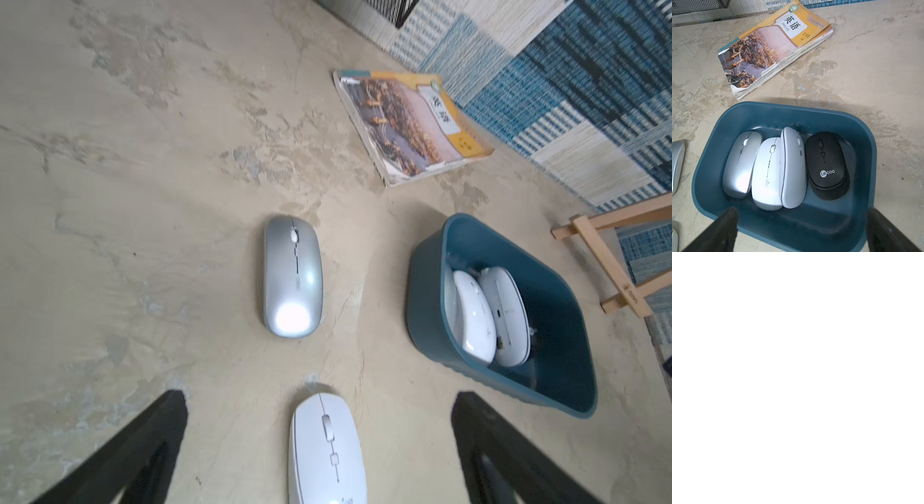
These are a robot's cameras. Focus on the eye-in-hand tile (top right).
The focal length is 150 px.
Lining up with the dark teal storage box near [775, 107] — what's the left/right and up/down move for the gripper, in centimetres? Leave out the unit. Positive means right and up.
(-4.3, +1.5)

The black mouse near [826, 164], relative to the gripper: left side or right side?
right

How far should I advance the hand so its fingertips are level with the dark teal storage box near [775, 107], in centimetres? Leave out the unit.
16.6

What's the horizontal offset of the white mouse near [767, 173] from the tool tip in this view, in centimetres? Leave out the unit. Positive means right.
-5.5

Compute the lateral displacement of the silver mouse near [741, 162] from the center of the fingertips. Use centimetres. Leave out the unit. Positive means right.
-10.4

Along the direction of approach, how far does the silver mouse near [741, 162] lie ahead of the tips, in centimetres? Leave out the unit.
14.7

